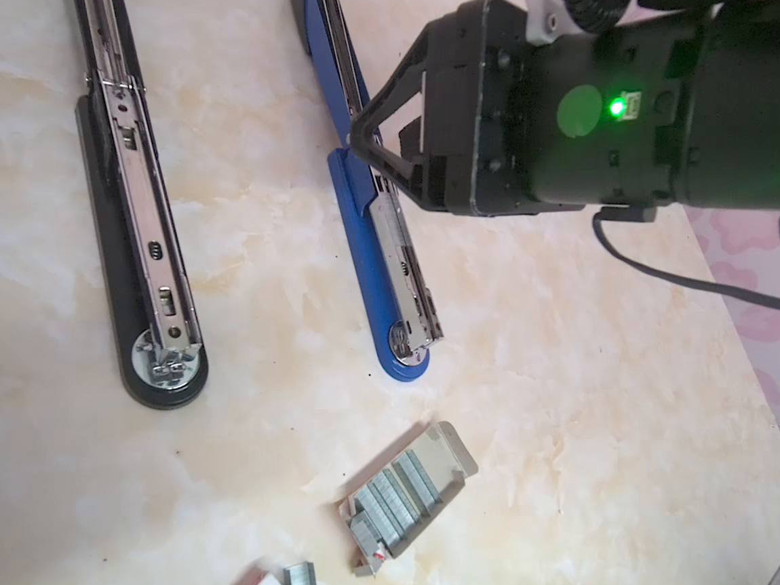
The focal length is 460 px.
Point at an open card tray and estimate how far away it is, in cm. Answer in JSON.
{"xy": [451, 449], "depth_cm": 29.2}
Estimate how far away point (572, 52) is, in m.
0.159
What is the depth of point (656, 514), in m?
0.388
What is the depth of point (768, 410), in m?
0.578
